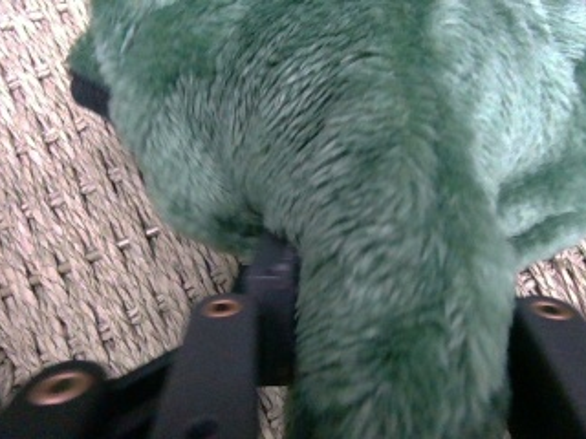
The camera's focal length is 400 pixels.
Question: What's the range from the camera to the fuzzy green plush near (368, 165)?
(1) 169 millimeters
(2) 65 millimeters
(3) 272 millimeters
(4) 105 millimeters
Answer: (2)

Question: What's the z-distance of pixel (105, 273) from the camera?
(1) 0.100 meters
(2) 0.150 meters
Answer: (2)

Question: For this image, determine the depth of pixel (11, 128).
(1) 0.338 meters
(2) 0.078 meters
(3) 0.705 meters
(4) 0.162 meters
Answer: (4)

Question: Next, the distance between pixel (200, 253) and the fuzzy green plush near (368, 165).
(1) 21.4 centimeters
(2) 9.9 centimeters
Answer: (2)

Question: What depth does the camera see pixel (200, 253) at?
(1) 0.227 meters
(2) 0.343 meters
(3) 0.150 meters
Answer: (3)

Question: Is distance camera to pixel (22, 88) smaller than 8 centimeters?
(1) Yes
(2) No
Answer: (2)

